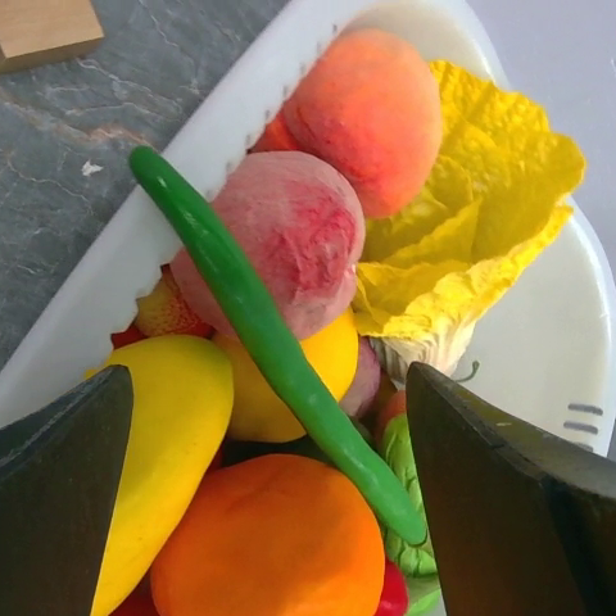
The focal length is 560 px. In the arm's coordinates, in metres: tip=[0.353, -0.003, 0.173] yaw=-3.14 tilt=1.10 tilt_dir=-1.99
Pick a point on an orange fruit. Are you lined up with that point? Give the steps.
Orange fruit: pixel (271, 552)
Where the gripper would land if lowered vertically: (204, 374)
Gap right in the image ≈ 0.020 m
Gap up in the image ≈ -0.057 m
Image right, in the arm's axes = (cos(yaw), sin(yaw)) = (cos(-3.14), sin(-3.14)) = (-1.000, -0.002)
Image up, in the arm's axes = (-sin(yaw), cos(yaw)) = (0.002, -1.000)
Move = gap right × image right + gap up × image up = 0.020 × (-1.000, -0.002) + (-0.057) × (0.002, -1.000) = (-0.020, 0.057) m
Goal = tip + move = (0.353, -0.003) + (-0.020, 0.057) = (0.333, 0.054) m
Length of the move = √((-0.020)² + 0.057²) = 0.060 m
Lined up (within 0.02 m)? 0.060 ≥ 0.02, so no
